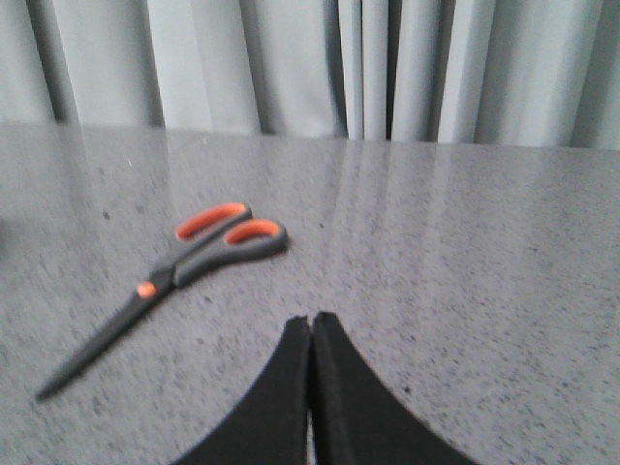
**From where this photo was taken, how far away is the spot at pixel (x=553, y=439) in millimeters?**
The camera is 197 mm from the spot at pixel (x=553, y=439).

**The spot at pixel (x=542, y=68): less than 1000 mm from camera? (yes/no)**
Yes.

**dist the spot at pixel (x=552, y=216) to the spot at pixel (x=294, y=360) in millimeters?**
roughly 370 mm

